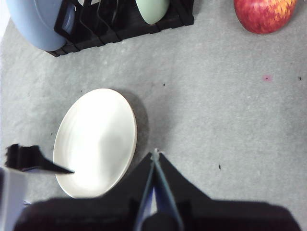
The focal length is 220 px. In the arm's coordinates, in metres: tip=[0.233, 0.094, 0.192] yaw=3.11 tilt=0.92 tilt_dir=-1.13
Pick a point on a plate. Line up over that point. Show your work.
Plate: at (96, 139)
Where the gripper would land: (228, 185)
Offset right in the image ≈ -0.241 m
Offset up in the image ≈ 0.094 m
Image right, in the arm's axes = (cos(yaw), sin(yaw)) = (cos(3.11), sin(3.11)) = (-1.000, 0.032)
Image up, in the arm's axes = (-sin(yaw), cos(yaw)) = (-0.032, -1.000)
Move = offset right × image right + offset up × image up = -0.241 × (-1.000, 0.032) + 0.094 × (-0.032, -1.000) = (0.238, -0.102) m
New position = tip + move = (0.233, 0.094) + (0.238, -0.102) = (0.471, -0.008) m
Distance to move = √(0.238² + (-0.102)²) = 0.259 m
Lined up before moving (within 0.02 m)? 0.259 ≥ 0.02, so no
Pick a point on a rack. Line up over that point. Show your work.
Rack: at (125, 24)
Where the gripper would land: (228, 185)
Offset right in the image ≈ -0.170 m
Offset up in the image ≈ 0.333 m
Image right, in the arm's axes = (cos(yaw), sin(yaw)) = (cos(3.11), sin(3.11)) = (-1.000, 0.032)
Image up, in the arm's axes = (-sin(yaw), cos(yaw)) = (-0.032, -1.000)
Move = offset right × image right + offset up × image up = -0.170 × (-1.000, 0.032) + 0.333 × (-0.032, -1.000) = (0.159, -0.338) m
New position = tip + move = (0.233, 0.094) + (0.159, -0.338) = (0.392, -0.244) m
Distance to move = √(0.159² + (-0.338)²) = 0.374 m
Lined up before moving (within 0.02 m)? 0.374 ≥ 0.02, so no
